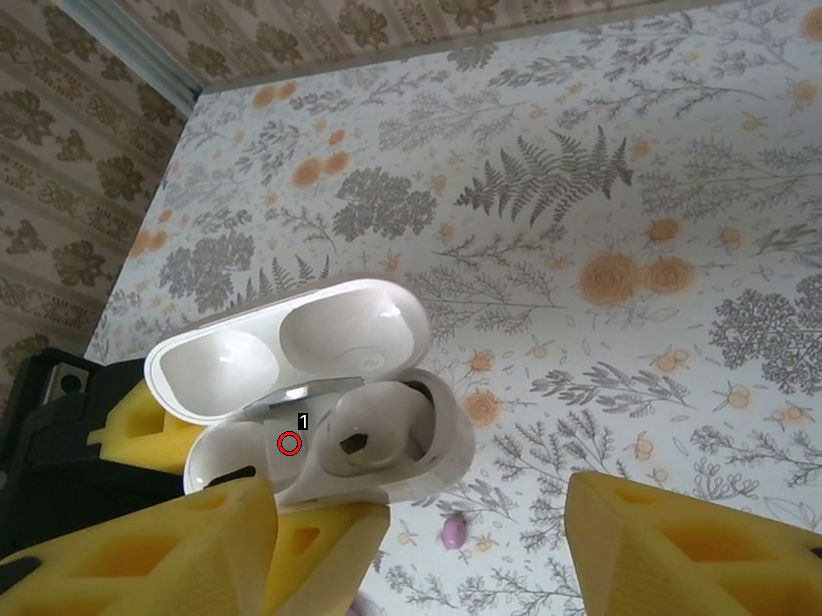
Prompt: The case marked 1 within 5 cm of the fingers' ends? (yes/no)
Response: yes

